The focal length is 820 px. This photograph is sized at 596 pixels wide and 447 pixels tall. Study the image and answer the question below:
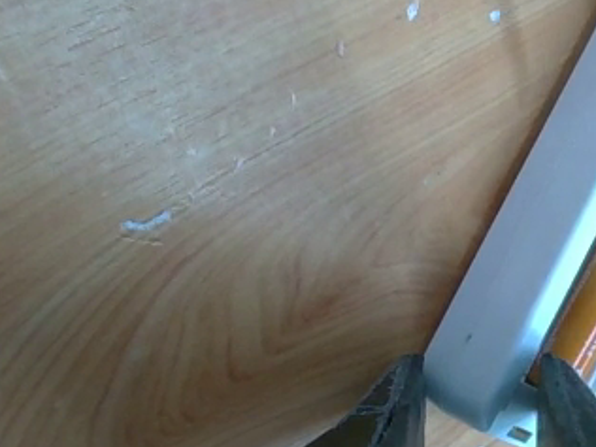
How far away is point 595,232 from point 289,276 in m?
0.054

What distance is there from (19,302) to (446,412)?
0.074 m

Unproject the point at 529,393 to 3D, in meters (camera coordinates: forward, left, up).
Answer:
(0.142, -0.041, -0.031)

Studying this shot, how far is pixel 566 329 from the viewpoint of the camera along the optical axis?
0.143 m

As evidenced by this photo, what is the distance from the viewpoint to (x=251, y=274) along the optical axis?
0.419 ft

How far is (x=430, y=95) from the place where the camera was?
137mm

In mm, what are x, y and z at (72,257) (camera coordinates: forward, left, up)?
(114, 28, -5)

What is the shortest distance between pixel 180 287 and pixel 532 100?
0.073m

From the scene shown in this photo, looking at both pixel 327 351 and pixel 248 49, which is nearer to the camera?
pixel 248 49

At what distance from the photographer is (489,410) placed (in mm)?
138

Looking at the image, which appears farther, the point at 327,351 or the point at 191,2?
the point at 327,351

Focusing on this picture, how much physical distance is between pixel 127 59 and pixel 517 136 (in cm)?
7.3

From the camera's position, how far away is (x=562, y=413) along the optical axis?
0.108 meters

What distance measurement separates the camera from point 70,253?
0.114 metres

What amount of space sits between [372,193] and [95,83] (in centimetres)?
4.7

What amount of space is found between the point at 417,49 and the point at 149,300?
5.7cm

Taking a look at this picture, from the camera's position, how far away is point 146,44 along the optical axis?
11.2 cm

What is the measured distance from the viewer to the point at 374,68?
0.130 meters

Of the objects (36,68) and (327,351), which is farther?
(327,351)

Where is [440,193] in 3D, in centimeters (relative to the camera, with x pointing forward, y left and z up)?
(14.4, -2.5, 0.5)

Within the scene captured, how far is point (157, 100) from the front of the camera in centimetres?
11.4
